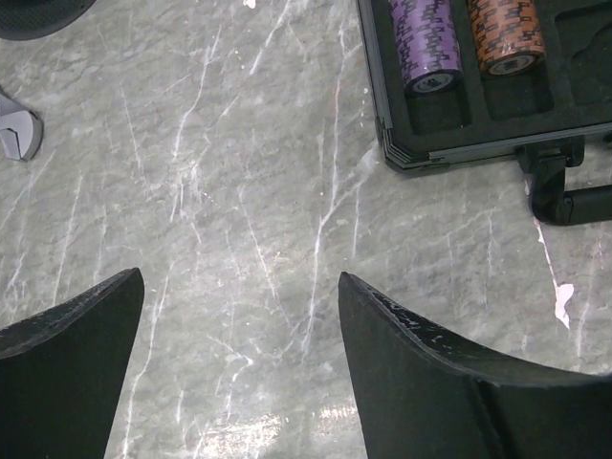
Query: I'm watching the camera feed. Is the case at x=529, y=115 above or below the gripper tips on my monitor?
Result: Above.
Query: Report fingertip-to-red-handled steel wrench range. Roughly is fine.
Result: 365 millimeters.
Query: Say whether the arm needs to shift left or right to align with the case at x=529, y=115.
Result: Right.
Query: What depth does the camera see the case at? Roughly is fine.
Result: 293 millimeters.
